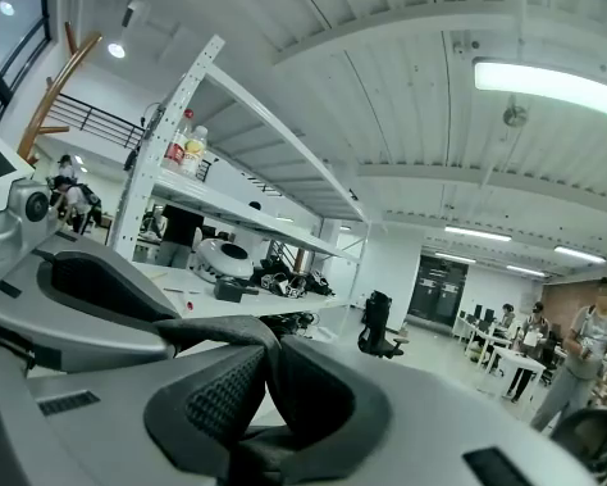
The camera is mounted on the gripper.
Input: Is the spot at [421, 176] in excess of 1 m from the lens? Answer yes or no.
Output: Yes.
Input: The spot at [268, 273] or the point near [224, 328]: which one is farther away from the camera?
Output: The spot at [268, 273].
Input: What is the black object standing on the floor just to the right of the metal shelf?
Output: An office chair
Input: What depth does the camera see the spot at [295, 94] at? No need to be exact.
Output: 1.7 m.
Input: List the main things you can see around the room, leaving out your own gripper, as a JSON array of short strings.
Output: ["metal shelf", "bottles", "office chair", "wooden coat rack", "people", "desks", "ceiling lights", "dark door", "railing"]
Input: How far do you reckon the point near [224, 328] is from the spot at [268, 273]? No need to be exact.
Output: 1.3 m.
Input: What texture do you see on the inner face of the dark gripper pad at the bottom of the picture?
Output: It has a raised, grid-like textured pattern.
